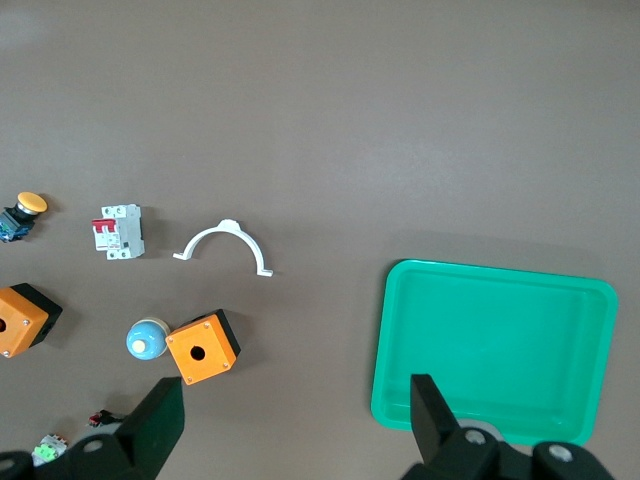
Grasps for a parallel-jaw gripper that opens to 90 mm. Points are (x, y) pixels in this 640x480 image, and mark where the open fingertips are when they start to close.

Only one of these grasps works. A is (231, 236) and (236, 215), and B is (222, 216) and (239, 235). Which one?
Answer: A

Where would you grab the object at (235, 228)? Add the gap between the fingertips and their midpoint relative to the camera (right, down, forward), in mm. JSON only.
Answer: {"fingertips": [[228, 238], [233, 212]], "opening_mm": 39, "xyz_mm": [-138, -24, 584]}

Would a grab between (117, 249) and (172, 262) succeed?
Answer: No

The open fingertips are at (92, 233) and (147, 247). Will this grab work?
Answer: Yes

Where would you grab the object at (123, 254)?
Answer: [[118, 202], [124, 262]]

